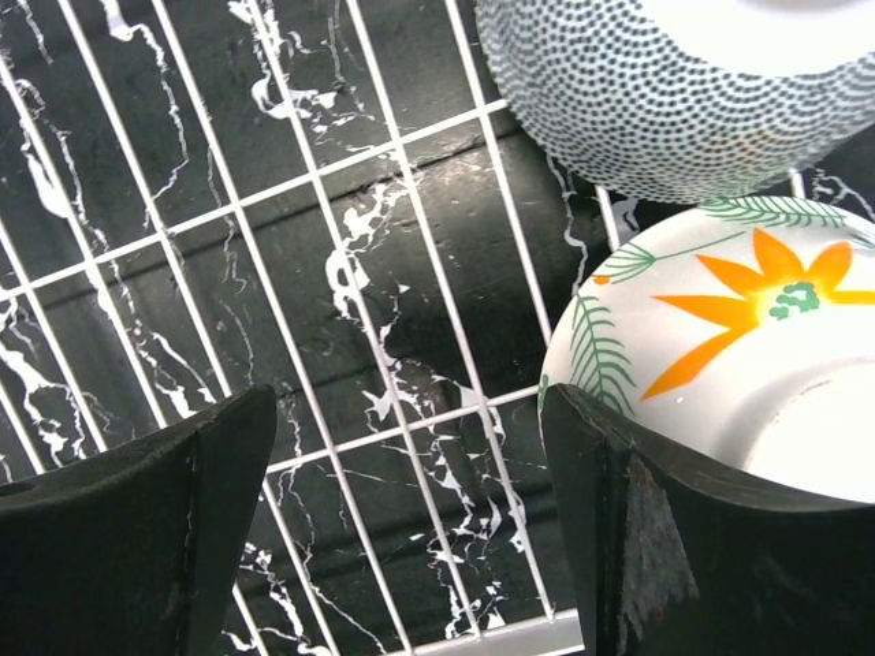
How far must I push the gripper forward so the fingertips line up with the grey-dotted bowl @ (670, 96)?
Answer:
1.0 inches
Determine how far the end effector tips are from the white bowl @ (738, 356).
Answer:
3.3 inches
left or right of the jaws: the grey-dotted bowl @ (670, 96)
Answer:
right
